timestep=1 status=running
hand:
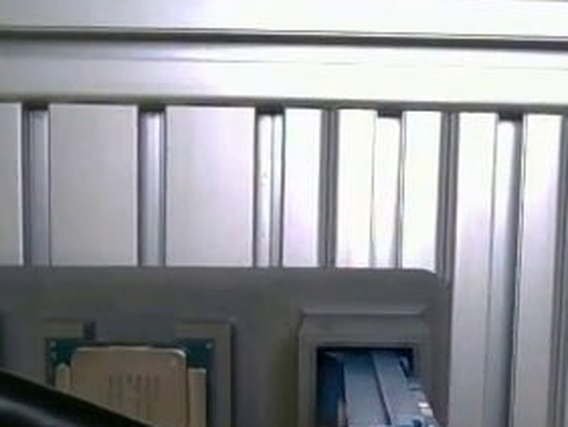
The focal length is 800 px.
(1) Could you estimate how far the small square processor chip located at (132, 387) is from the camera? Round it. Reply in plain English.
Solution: Estimated at 25cm.
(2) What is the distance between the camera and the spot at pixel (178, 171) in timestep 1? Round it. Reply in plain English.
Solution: Around 27cm.
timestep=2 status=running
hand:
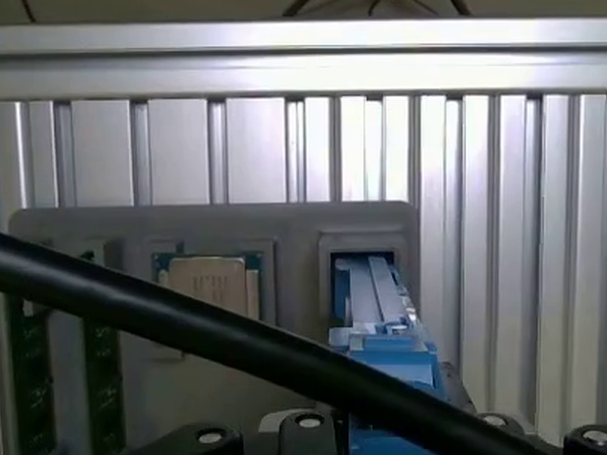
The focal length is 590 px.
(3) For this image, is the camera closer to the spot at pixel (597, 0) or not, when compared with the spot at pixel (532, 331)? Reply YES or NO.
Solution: NO.
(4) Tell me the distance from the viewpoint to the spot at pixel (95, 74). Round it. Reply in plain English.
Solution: Estimated at 30cm.
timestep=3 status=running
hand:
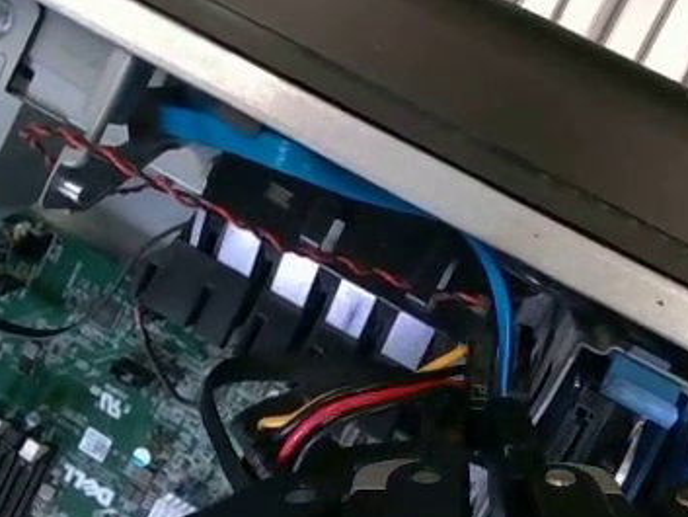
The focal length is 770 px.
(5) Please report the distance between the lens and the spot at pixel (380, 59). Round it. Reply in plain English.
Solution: It's 16cm away.
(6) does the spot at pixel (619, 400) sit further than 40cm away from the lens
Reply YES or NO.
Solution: NO.
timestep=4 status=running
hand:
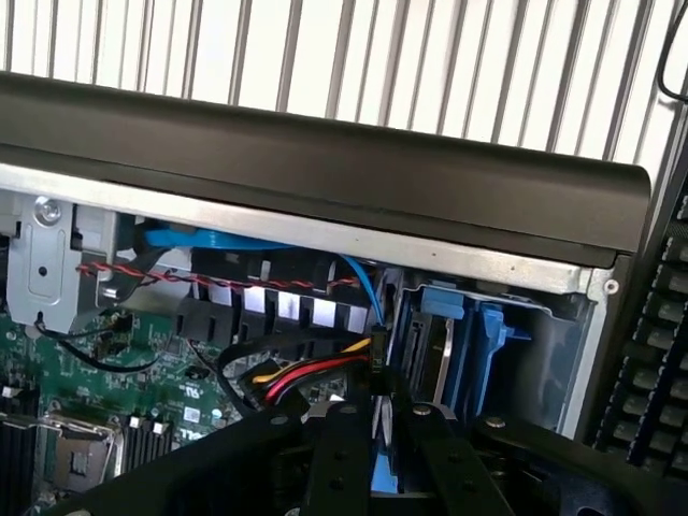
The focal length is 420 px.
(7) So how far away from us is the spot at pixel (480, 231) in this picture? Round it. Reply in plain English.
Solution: About 15cm.
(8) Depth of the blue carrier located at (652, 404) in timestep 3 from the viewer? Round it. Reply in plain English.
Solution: Roughly 16cm from the viewpoint.
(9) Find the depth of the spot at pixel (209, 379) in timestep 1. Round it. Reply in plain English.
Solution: About 25cm.
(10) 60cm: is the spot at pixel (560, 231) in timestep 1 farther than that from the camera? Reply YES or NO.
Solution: NO.
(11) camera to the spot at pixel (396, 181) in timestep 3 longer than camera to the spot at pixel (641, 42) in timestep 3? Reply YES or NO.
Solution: NO.
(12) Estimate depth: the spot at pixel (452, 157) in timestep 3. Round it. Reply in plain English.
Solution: Around 16cm.
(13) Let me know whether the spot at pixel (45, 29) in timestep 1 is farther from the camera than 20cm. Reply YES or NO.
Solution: YES.
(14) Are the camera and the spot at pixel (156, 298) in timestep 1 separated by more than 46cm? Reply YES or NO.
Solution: NO.
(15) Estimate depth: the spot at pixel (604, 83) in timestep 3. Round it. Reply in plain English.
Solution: Estimated at 15cm.
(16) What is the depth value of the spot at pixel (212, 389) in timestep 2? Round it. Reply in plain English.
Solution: The camera is 31cm from the spot at pixel (212, 389) in timestep 2.
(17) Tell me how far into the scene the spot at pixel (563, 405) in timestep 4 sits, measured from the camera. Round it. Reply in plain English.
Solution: Close to 16cm.
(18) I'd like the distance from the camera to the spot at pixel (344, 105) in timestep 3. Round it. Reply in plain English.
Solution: Maybe 17cm.
